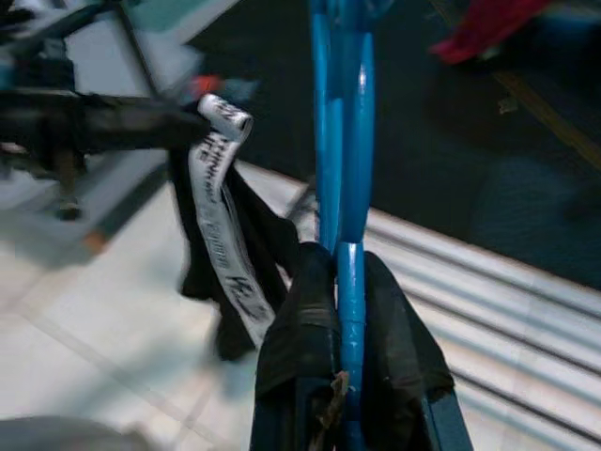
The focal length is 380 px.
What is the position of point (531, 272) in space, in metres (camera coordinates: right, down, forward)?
(0.502, 0.108, 0.828)

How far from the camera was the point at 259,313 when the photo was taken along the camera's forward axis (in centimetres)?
47.0

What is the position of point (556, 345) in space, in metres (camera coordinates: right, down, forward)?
(0.497, 0.239, 0.739)

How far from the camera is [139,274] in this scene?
0.913 m

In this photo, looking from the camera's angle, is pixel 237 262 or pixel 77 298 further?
pixel 77 298

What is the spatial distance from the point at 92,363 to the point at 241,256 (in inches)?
23.51

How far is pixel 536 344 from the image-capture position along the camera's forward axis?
2.434ft

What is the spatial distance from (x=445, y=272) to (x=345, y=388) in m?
0.853

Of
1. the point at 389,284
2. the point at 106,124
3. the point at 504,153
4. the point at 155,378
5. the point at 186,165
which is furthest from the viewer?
the point at 504,153

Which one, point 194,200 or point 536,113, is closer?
point 194,200

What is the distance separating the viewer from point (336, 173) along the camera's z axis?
0.361 ft

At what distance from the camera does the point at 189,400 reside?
74.8 centimetres

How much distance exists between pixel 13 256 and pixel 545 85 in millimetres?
1574

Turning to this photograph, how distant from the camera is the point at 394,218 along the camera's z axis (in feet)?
3.074

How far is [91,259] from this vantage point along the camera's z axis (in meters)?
0.950

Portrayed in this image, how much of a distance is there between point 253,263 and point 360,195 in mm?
370

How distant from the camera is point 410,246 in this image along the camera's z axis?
0.892m
